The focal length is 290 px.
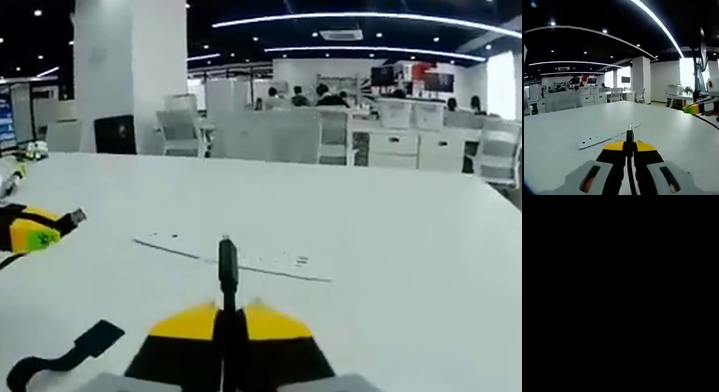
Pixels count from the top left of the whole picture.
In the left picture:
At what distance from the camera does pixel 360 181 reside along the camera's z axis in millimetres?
743

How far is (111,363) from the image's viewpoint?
7.73 inches

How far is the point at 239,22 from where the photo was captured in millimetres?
4657

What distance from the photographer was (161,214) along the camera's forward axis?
530mm

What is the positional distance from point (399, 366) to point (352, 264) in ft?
0.58

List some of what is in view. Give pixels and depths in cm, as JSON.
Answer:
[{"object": "black Velcro strap", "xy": [70, 356], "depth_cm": 18.9}]

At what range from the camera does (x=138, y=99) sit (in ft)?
8.76

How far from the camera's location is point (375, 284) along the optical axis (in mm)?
319

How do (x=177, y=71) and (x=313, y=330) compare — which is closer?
(x=313, y=330)

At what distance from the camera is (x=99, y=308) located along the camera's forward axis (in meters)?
0.26

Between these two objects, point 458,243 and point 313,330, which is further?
point 458,243

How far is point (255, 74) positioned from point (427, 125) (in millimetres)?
3745

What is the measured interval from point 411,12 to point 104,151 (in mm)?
5325

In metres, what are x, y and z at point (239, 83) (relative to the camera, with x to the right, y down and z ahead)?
(-0.180, -1.028, 2.468)

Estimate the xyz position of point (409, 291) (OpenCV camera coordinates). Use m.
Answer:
(0.177, 0.116, 0.297)

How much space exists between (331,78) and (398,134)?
3.49 m

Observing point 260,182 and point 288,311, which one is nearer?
point 288,311

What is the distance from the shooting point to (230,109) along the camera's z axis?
95.88 inches
